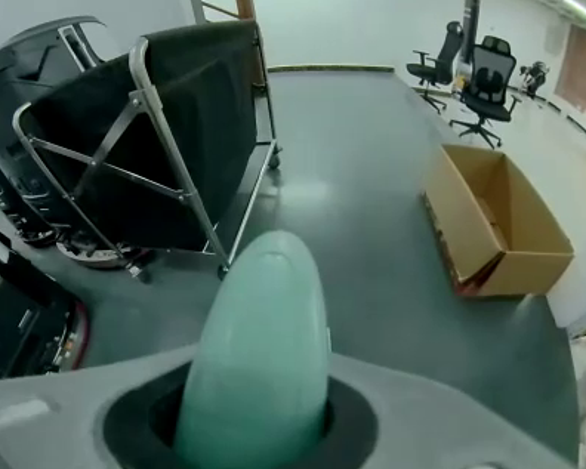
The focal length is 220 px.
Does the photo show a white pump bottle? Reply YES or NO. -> NO
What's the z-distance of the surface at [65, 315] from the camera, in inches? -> The camera is 22.6 in from the surface at [65, 315].
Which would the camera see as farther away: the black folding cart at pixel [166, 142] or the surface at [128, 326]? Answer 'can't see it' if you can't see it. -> I'd go with the surface at [128, 326].
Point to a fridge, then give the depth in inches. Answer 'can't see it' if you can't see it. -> can't see it
